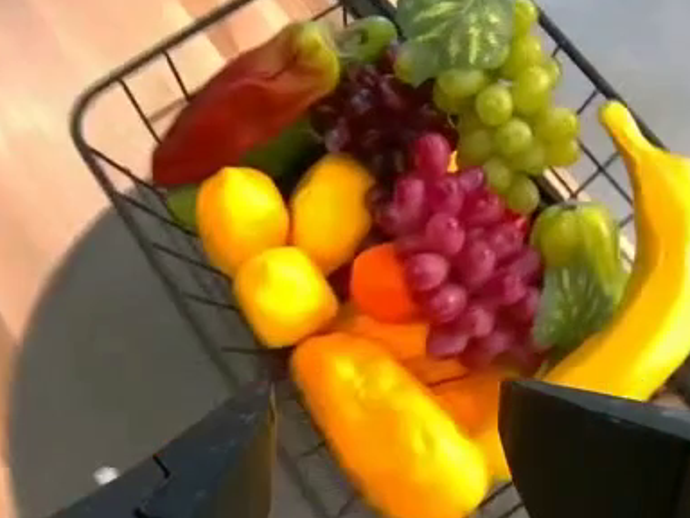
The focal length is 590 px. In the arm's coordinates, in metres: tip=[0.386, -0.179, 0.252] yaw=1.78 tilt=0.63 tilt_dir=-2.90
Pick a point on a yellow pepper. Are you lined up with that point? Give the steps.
Yellow pepper: pixel (410, 461)
Where the gripper would land if lowered straight down: (367, 440)
Offset right in the image: about 0.020 m
Offset up in the image: about -0.009 m
Image right, in the arm's axes = (cos(yaw), sin(yaw)) = (cos(1.78), sin(1.78)) = (-0.208, 0.978)
Image up, in the arm's axes = (-sin(yaw), cos(yaw)) = (-0.978, -0.208)
Move = offset right * image right + offset up * image up = 0.020 * (-0.208, 0.978) + (-0.009) * (-0.978, -0.208) = (0.005, 0.021) m
Target = tip + move = (0.386, -0.179) + (0.005, 0.021) = (0.391, -0.158) m
Length of the move = sqrt(0.005^2 + 0.021^2) = 0.022 m
Lined up (within 0.02 m)? 0.022 >= 0.02, so no
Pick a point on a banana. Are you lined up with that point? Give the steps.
Banana: pixel (622, 364)
Where the gripper would land if lowered straight down: (367, 440)
Offset right in the image: about 0.112 m
Offset up in the image: about 0.032 m
Image right, in the arm's axes = (cos(yaw), sin(yaw)) = (cos(1.78), sin(1.78)) = (-0.208, 0.978)
Image up, in the arm's axes = (-sin(yaw), cos(yaw)) = (-0.978, -0.208)
Move = offset right * image right + offset up * image up = 0.112 * (-0.208, 0.978) + 0.032 * (-0.978, -0.208) = (-0.055, 0.103) m
Target = tip + move = (0.386, -0.179) + (-0.055, 0.103) = (0.331, -0.076) m
Length of the move = sqrt((-0.055)^2 + 0.103^2) = 0.117 m
Lined up (within 0.02 m)? 0.117 >= 0.02, so no
